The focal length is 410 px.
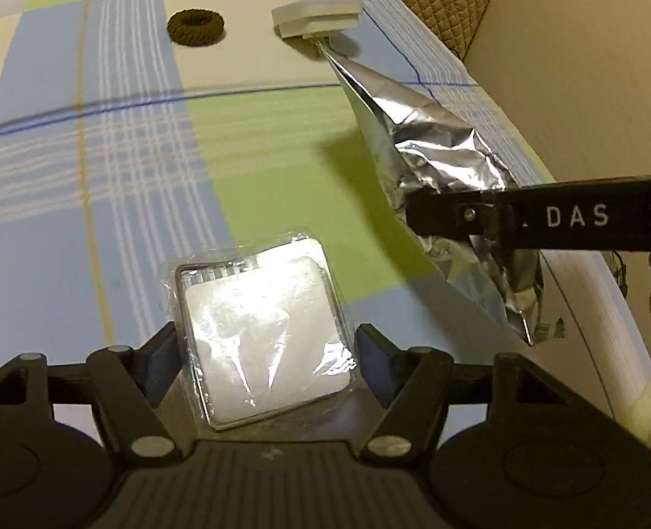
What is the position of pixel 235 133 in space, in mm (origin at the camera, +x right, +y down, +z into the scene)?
(-58, -86, 253)

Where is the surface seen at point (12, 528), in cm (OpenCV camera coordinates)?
(-4.0, 3.7, 3.3)

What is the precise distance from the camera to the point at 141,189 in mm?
213

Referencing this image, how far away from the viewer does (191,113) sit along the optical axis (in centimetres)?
25.0

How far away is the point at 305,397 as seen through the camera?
0.139 m

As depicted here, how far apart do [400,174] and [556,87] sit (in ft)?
2.575

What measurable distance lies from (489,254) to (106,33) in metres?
0.330

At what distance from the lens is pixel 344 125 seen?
0.287 meters

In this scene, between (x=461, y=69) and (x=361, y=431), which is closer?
(x=361, y=431)

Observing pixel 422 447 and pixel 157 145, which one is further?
pixel 157 145

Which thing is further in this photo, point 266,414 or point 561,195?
point 266,414

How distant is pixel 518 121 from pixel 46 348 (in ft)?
3.201

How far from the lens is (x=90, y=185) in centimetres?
20.4

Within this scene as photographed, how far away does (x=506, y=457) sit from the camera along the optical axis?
0.189ft

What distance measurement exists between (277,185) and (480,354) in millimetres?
163

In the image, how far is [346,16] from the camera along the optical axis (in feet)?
0.953

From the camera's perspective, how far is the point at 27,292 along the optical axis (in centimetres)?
16.5
